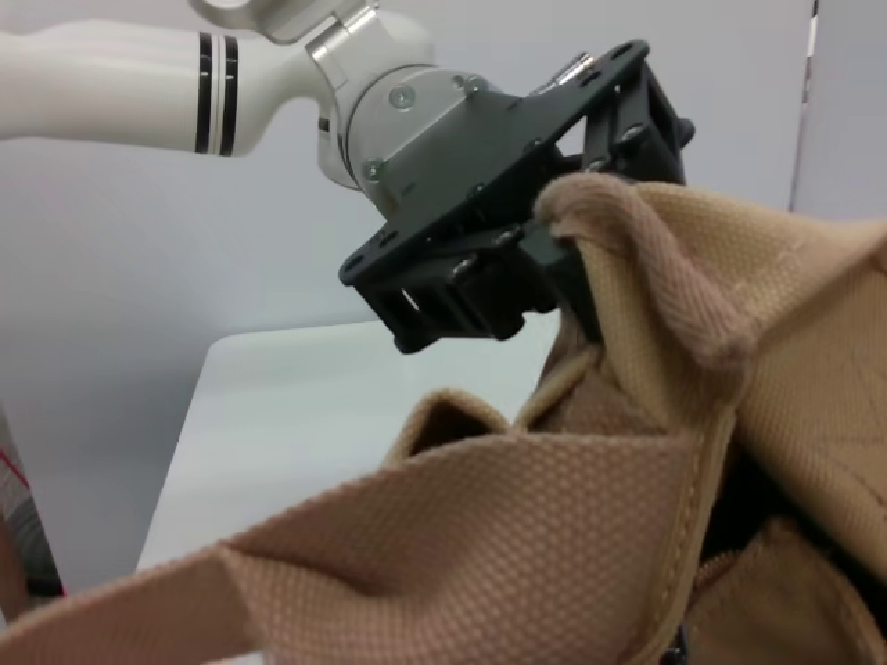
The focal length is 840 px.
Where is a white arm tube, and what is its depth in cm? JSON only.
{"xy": [106, 82], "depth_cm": 38.9}
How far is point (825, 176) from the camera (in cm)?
82.7
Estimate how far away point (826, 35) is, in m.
0.778
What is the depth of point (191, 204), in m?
0.766
